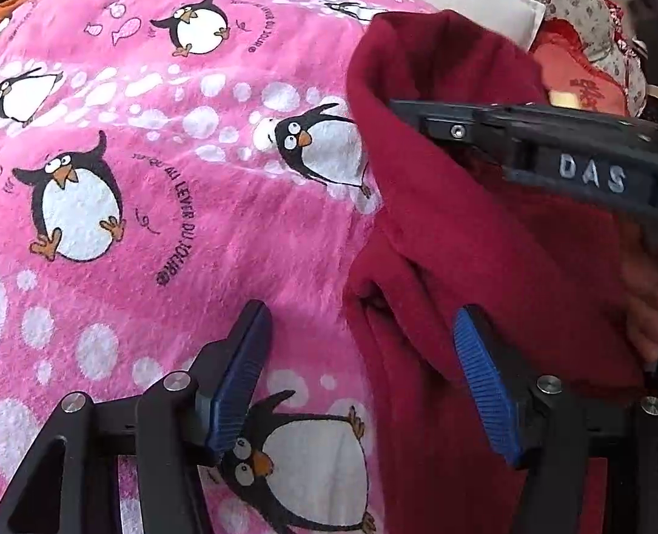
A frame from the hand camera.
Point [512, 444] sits 6.4 cm from the camera.
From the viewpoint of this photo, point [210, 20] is 17.0 cm away.
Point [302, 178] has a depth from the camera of 16.0 cm.
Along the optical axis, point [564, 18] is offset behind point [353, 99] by 51.0 cm.
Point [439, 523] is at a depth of 10.1 cm.
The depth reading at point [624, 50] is 71.9 cm.
